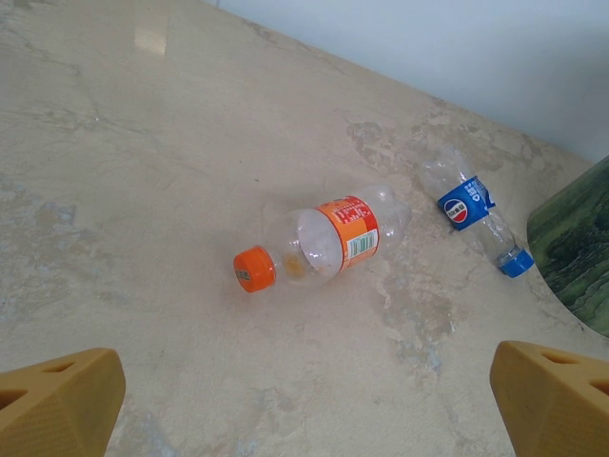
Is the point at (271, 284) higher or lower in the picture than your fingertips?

Higher

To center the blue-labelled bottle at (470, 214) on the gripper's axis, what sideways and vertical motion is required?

Right 17.5 cm and down 8.7 cm

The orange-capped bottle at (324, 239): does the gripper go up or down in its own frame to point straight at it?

Down

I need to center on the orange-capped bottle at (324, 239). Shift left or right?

Right

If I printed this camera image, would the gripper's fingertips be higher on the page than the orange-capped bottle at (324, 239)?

No

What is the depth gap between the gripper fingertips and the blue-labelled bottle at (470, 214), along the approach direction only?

About 28.5 cm

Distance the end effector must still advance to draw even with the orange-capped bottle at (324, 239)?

About 17.7 cm

